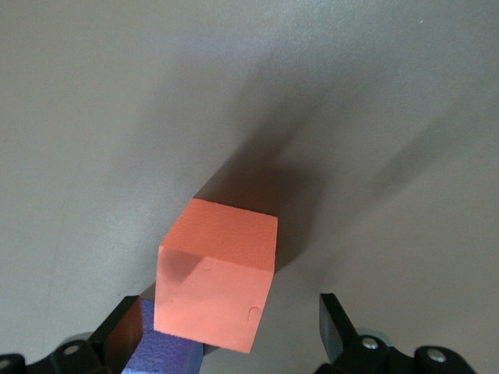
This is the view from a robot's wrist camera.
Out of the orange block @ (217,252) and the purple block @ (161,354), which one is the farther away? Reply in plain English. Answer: The purple block, by depth.
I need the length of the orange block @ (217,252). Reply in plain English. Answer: That's around 3.2 inches.
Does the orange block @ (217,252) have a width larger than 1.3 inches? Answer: yep
